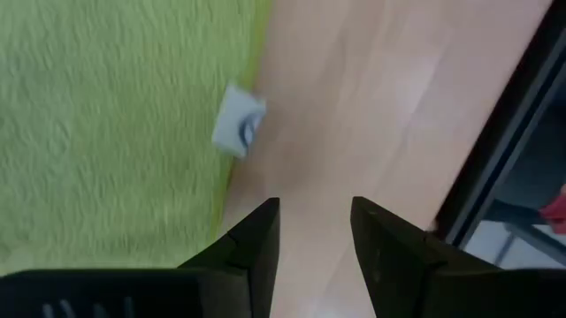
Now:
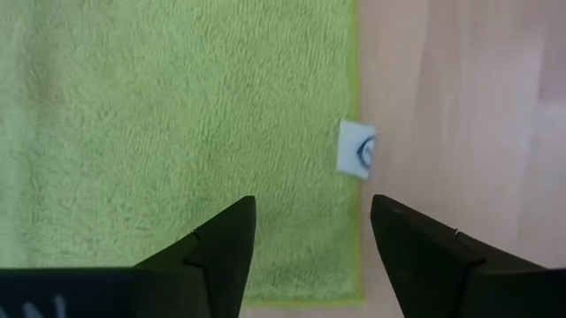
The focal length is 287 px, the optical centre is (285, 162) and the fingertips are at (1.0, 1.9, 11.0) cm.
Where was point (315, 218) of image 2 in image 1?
[173, 189]
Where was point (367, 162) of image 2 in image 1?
[248, 140]
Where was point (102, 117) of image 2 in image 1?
out of view
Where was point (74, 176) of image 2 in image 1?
out of view
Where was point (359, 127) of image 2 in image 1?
[248, 100]
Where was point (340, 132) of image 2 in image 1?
[224, 98]
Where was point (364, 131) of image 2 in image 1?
[253, 106]
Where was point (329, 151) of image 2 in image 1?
[207, 117]
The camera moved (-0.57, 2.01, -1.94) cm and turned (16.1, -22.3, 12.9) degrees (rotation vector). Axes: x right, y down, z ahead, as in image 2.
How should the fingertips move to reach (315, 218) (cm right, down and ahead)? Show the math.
Match in image 1: (173, 189)
Lens distortion: small
Without the rotation = (173, 189) rotated by (-16.1, 22.3, -12.9) degrees = (304, 283)
Parallax in y = 283 − 218 = 65 px
Pixels from centre = 283 − 162 = 121 px
Depth = (focal length × move down − pixels from centre × move ahead) ÷ parallax = (287 × 2.01 − 121 × (-1.94)) ÷ 65 = (576.87 − (-234.74)) ÷ 65 = 811.61 ÷ 65 = 12.5 cm
Right of the camera = (x − centre x) × depth ÷ focal length = (315 − 285) × 12.5 ÷ 287 = 1.3 cm
Down from the camera = (y − centre y) × depth ÷ focal length = (218 − 162) × 12.5 ÷ 287 = 2.4 cm
Offset = (right, down, depth) − fingertips = (1.3, 2.4, 12.5) − (1.0, 1.9, 11.0) = (0.3, 0.5, 1.5) cm
Is that point where the fingertips would close? maybe
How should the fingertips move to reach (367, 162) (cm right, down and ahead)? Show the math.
Match in image 1: (248, 140)
Lens distortion: small
Without the rotation = (248, 140) rotated by (-16.1, 22.3, -12.9) degrees = (367, 218)
Parallax in y = 218 − 162 = 56 px
Pixels from centre = 218 − 162 = 56 px
Depth = (focal length × move down − pixels from centre × move ahead) ÷ parallax = (287 × 2.01 − 56 × (-1.94)) ÷ 56 = (576.87 − (-108.64)) ÷ 56 = 685.51 ÷ 56 = 12.2 cm
Right of the camera = (x − centre x) × depth ÷ focal length = (367 − 285) × 12.2 ÷ 287 = 3.5 cm
Down from the camera = (y − centre y) × depth ÷ focal length = (162 − 162) × 12.2 ÷ 287 = 0.0 cm
Offset = (right, down, depth) − fingertips = (3.5, 0.0, 12.2) − (1.0, 1.9, 11.0) = (2.5, -1.9, 1.2) cm
Is that point where the fingertips would close? no
